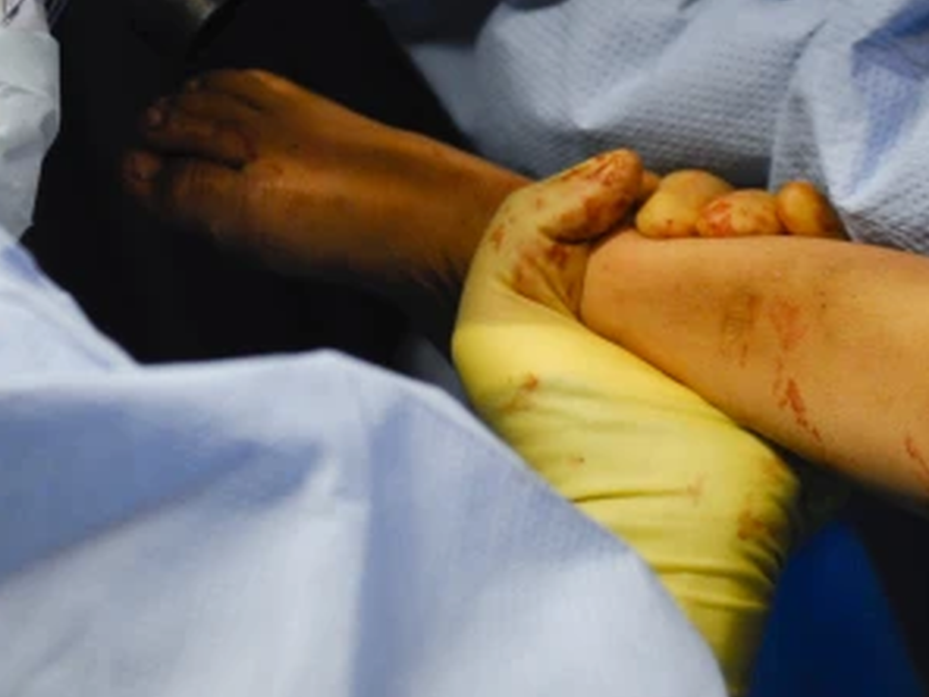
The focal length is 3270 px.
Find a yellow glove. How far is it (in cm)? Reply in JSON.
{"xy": [622, 416], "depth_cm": 106.8}
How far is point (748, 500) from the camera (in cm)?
104.5
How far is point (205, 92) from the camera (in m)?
1.256
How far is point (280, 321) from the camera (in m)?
1.239
